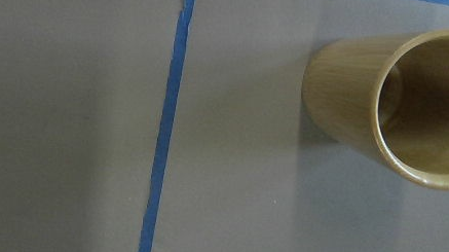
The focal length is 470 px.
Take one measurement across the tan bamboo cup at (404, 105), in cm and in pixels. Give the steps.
Physical size ~ 7.3 cm
Edges: (404, 35), (404, 176)
Apparent size = 176 - 35 = 141 px
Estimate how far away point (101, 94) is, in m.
0.368
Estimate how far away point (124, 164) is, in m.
0.371
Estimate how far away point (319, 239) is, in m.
0.377
